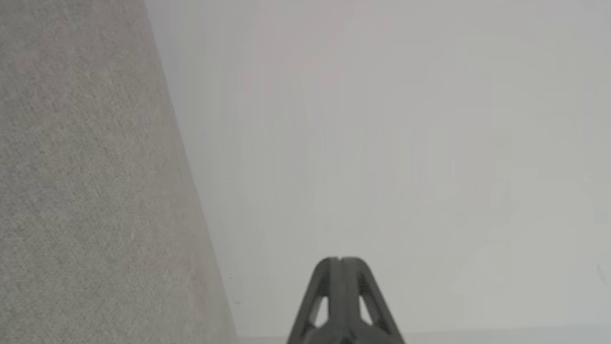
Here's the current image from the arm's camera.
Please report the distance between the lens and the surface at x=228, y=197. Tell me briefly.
Roughly 66.0 cm from the viewpoint.
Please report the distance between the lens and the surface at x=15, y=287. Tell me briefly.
Roughly 18.3 cm from the viewpoint.
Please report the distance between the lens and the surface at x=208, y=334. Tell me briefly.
Roughly 42.0 cm from the viewpoint.
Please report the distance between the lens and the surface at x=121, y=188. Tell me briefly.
Roughly 27.4 cm from the viewpoint.
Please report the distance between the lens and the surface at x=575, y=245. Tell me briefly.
Roughly 63.6 cm from the viewpoint.
